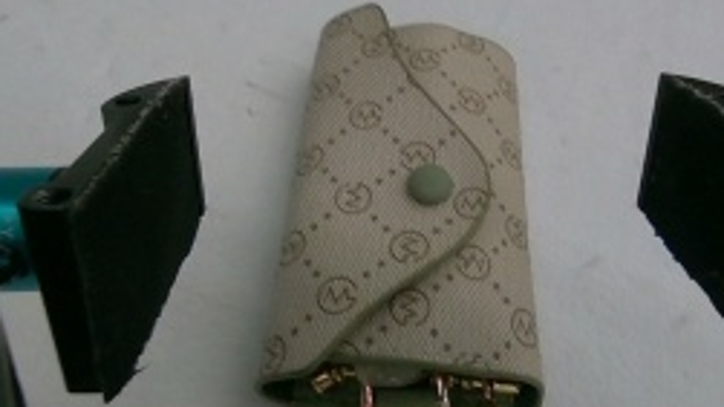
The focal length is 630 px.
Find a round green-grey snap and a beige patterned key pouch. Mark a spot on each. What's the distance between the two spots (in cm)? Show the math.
Round green-grey snap: pixel (428, 186), depth ≈ 14.1 cm
Beige patterned key pouch: pixel (405, 330), depth ≈ 13.0 cm
Gap in the image plane ≈ 3.0 cm
Depth gap = 14.1 - 13.0 = 1.1 cm
Straight-line distance = √(gap in the image plane² + depth gap²) = √(3.0² + 1.1²) = 3.2 cm
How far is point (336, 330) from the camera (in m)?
0.12
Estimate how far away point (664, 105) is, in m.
0.11
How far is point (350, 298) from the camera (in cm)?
12.8
